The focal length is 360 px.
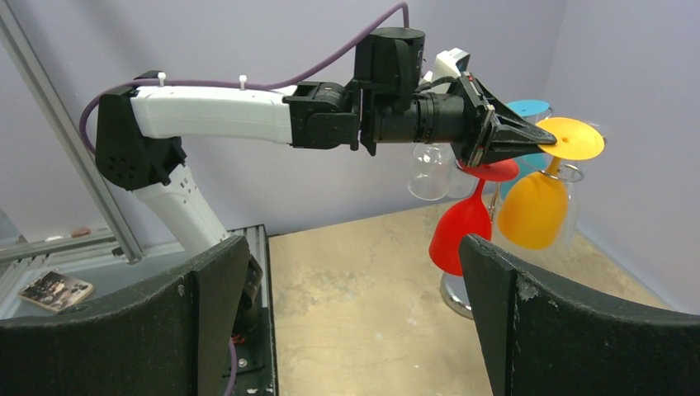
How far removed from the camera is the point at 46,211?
2.604 feet

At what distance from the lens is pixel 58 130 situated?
0.65 m

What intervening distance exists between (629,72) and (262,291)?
2.692 ft

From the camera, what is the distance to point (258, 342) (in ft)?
2.07

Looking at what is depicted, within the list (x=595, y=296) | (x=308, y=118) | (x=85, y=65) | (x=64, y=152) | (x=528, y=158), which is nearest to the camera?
(x=595, y=296)

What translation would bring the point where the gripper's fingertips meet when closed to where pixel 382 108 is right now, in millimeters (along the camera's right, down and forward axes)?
(29, -117, 232)

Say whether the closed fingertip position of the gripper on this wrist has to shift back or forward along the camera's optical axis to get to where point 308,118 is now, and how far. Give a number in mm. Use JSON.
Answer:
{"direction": "forward", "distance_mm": 234}

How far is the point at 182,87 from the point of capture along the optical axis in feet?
1.31

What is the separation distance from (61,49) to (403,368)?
31.37 inches

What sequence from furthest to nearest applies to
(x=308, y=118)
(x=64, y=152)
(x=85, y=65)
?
(x=64, y=152), (x=85, y=65), (x=308, y=118)

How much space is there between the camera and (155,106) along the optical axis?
39.0 cm

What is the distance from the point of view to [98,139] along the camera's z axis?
403 millimetres

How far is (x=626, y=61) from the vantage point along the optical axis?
66.1cm

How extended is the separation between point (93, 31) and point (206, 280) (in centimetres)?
72.2

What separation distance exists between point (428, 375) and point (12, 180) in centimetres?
90.9

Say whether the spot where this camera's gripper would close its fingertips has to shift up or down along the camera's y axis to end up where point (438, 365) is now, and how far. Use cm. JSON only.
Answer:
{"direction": "down", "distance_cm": 25.1}

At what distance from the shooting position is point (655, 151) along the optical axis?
0.64m

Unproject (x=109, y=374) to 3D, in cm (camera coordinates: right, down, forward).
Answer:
(-4.6, 3.2, 6.6)

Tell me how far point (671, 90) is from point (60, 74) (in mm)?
1060

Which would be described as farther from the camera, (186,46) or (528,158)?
(186,46)

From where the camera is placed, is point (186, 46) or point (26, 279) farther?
point (26, 279)

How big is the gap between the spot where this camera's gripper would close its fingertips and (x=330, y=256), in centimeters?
67.6

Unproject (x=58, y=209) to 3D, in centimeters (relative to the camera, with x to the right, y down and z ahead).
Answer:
(-67.1, 1.2, 79.6)

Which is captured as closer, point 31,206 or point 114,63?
point 114,63

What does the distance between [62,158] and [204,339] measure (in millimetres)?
857

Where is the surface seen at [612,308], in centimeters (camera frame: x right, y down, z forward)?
(5.1, 2.1, 7.1)

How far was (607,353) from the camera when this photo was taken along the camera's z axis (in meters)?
0.06
